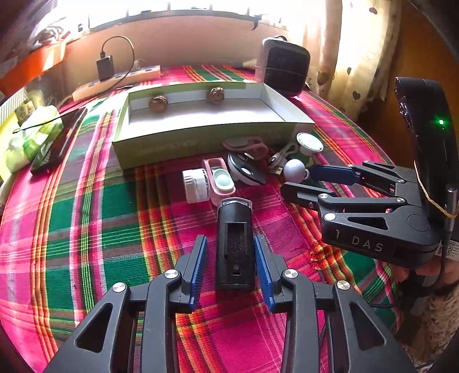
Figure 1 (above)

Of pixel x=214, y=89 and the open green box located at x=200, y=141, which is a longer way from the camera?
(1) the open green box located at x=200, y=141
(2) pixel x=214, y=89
2
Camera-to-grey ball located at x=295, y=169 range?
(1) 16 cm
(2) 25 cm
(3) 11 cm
1
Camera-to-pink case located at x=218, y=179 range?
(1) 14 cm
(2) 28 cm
1
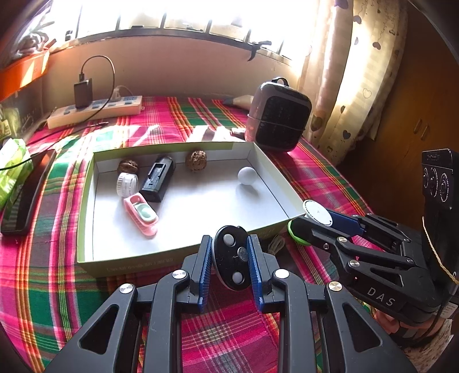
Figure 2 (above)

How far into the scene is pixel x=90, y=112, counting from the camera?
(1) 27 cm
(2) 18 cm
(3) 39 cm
1
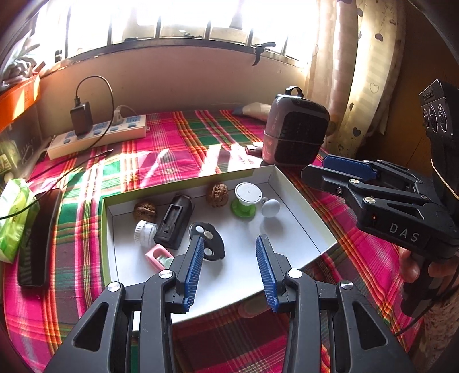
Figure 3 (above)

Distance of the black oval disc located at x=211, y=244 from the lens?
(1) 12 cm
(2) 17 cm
2
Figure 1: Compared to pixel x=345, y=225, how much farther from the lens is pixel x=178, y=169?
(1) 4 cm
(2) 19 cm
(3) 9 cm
3
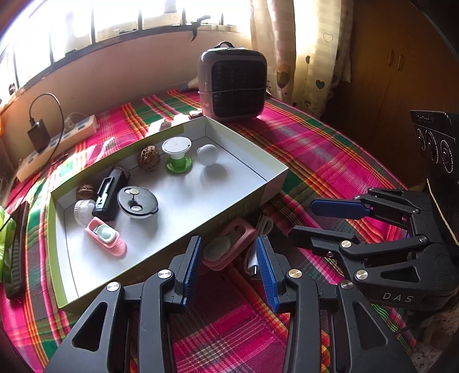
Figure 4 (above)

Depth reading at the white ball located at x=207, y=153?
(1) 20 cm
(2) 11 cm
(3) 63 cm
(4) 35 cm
1
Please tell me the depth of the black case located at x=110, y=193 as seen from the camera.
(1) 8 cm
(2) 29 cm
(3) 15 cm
3
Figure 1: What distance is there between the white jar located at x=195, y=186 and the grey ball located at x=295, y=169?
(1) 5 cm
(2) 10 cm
2
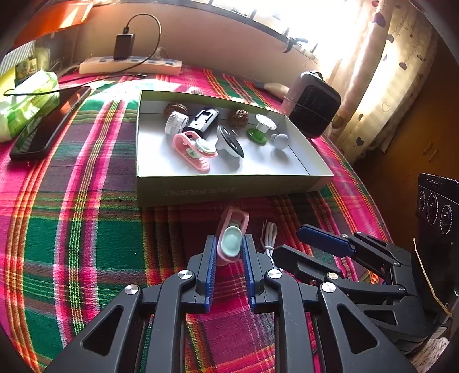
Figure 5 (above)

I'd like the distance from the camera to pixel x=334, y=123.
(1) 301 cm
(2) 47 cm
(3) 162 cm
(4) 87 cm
2
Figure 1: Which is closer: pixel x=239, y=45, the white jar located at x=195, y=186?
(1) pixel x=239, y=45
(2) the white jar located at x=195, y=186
2
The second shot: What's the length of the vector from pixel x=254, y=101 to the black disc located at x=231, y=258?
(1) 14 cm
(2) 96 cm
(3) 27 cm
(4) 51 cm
3
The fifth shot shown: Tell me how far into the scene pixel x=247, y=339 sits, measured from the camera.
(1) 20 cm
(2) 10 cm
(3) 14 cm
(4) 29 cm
2
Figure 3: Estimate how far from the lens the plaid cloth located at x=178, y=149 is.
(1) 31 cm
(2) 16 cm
1
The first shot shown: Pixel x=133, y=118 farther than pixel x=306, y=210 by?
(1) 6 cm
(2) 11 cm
1
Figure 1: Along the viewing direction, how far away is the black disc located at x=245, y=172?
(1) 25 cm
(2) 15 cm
2
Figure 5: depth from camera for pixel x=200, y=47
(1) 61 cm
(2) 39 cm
2
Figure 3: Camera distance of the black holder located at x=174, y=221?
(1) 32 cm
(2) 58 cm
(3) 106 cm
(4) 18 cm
4
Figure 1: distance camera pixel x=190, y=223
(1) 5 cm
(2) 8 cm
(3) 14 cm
3
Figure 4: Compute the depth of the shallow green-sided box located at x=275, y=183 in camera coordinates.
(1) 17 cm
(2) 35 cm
1
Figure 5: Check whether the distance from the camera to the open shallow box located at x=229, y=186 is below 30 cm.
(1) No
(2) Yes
2
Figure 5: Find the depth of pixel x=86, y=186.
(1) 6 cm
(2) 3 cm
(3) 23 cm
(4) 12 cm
4
